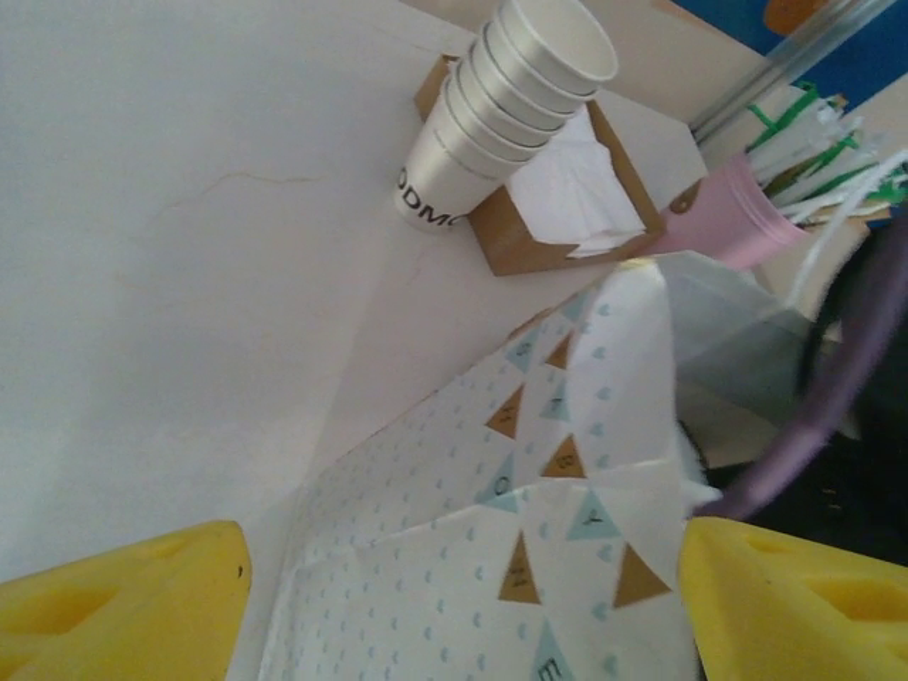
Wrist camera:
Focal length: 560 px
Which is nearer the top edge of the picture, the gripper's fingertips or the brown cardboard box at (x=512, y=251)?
The brown cardboard box at (x=512, y=251).

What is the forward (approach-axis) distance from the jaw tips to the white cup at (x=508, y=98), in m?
0.321 meters.

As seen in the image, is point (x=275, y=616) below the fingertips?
Yes.

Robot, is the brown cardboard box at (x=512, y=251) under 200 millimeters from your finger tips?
No.

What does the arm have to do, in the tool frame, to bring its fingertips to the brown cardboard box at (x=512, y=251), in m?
Right: 0.045 meters, down: 0.068 meters and forward: 0.397 meters.

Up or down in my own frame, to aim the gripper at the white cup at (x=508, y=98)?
Up.

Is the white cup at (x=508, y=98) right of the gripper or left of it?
Right.

